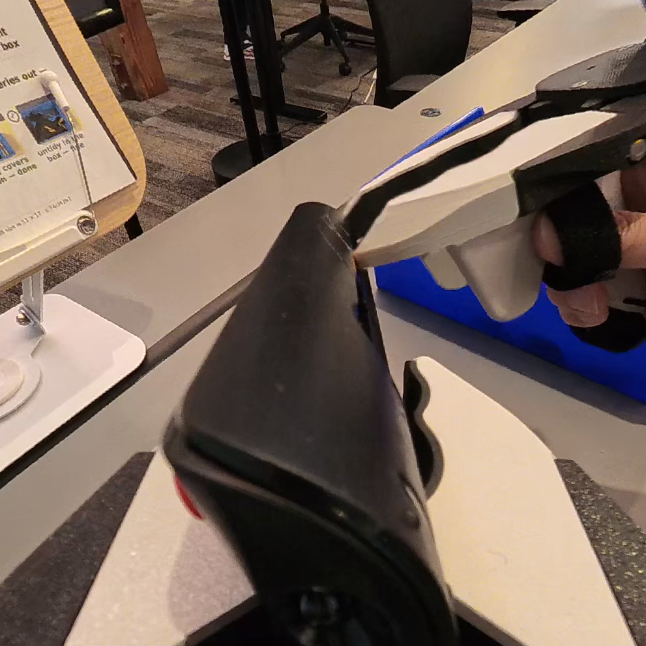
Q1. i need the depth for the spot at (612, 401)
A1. 395mm

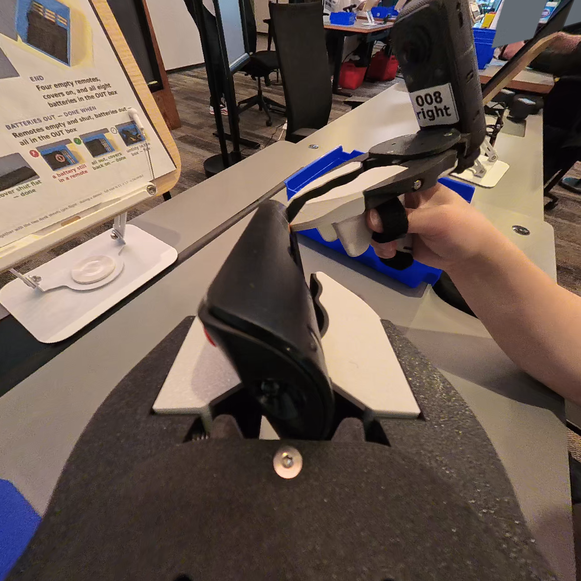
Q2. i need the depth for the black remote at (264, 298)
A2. 52mm

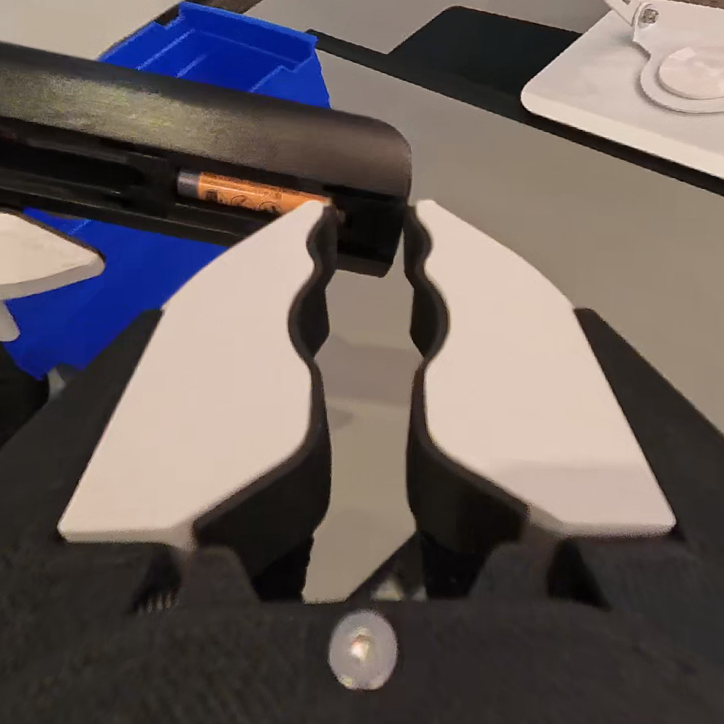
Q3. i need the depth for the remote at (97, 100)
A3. 130mm

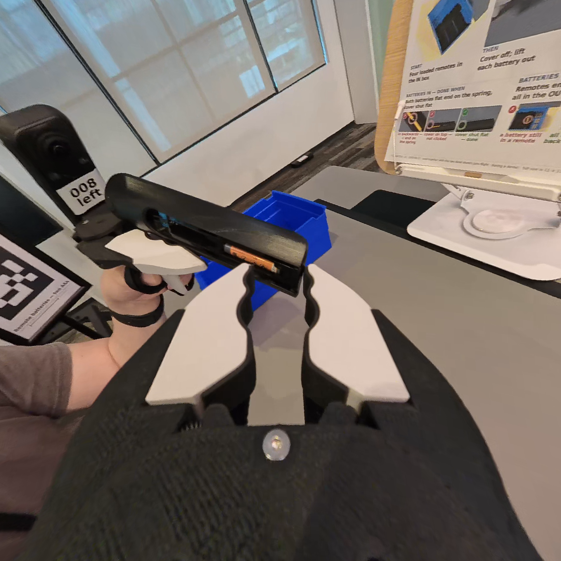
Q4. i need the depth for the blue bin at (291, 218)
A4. 611mm

